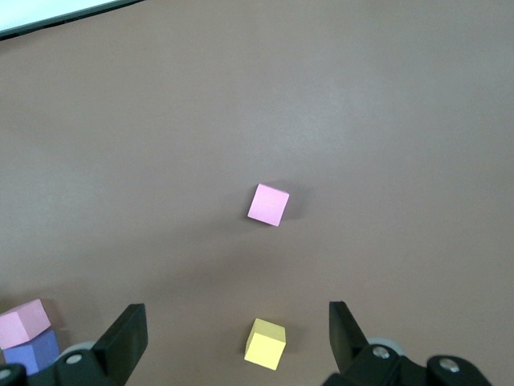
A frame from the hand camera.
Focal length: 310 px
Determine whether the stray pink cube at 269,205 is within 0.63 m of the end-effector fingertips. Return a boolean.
true

